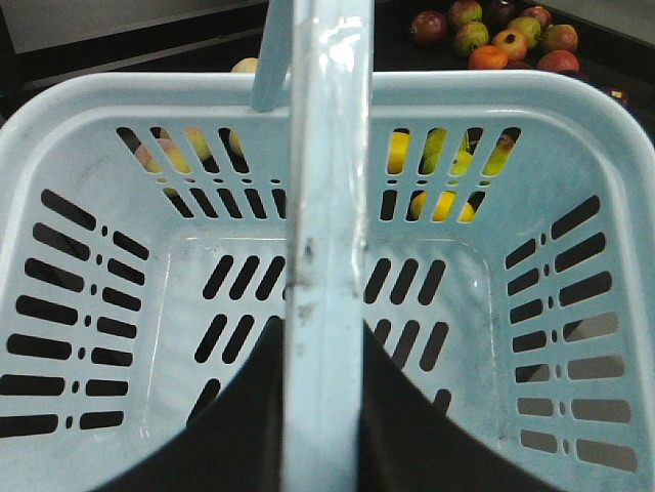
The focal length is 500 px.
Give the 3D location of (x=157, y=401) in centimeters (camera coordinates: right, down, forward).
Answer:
(-9.8, 11.0, 31.6)

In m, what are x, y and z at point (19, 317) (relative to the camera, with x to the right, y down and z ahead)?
(-0.127, 0.040, 0.219)

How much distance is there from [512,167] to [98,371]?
0.797ft

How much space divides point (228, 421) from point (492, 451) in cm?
3.7

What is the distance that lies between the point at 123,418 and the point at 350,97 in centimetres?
27.3

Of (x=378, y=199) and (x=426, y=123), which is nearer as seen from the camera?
(x=426, y=123)

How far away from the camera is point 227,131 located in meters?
0.309

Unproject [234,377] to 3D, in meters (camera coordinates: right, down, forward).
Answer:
(-0.014, 0.027, 0.090)

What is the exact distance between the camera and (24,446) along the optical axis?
222 mm

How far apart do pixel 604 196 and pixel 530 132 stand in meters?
0.041

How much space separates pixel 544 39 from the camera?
1187 mm

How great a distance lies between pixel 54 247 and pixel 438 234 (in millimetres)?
226

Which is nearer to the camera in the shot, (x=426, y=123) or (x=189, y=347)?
(x=426, y=123)

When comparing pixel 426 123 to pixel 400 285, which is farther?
pixel 400 285

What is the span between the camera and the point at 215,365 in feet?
1.060

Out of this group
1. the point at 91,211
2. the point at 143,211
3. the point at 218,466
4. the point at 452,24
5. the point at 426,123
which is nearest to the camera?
the point at 218,466

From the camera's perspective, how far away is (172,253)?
34.6 centimetres

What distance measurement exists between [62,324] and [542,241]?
24.6 centimetres

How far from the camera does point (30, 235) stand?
8.86 inches

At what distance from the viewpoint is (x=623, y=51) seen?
3.751ft

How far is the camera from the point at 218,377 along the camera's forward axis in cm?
31.9

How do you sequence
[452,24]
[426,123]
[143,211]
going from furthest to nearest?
[452,24] → [143,211] → [426,123]

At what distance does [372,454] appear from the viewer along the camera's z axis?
69mm
